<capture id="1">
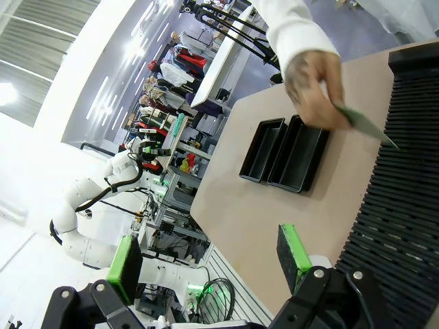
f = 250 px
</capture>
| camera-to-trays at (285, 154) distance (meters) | 0.605 |
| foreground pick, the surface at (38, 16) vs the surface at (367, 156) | surface at (367, 156) |
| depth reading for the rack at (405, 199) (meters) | 0.273 |
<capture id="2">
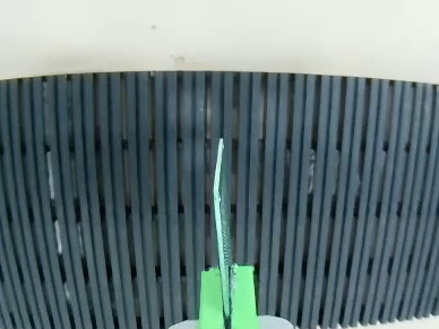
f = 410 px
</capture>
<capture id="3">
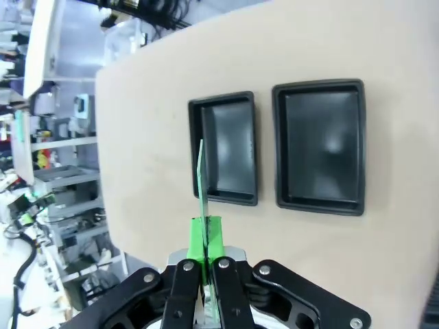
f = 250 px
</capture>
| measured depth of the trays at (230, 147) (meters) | 0.452 |
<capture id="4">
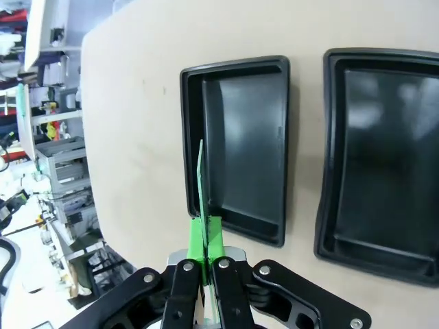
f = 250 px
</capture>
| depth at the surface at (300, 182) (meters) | 0.248 |
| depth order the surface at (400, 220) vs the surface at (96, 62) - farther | surface at (96, 62) |
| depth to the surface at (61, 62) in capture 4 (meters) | 2.970 |
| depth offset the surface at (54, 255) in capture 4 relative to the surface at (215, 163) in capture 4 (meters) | 1.443 |
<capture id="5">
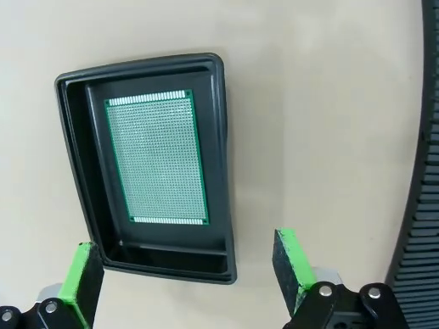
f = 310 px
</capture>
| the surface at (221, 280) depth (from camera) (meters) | 0.257 |
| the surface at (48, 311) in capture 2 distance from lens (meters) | 0.259 |
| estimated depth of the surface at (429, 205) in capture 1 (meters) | 0.232 |
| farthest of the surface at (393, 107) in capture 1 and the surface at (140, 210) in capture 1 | surface at (140, 210) in capture 1 |
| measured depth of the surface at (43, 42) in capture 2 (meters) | 0.236 |
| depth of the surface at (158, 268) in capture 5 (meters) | 0.272 |
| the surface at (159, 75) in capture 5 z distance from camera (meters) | 0.232 |
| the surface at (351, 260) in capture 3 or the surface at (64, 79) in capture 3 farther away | surface at (64, 79) in capture 3 |
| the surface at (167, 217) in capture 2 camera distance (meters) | 0.248 |
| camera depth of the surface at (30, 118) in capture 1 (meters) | 3.418 |
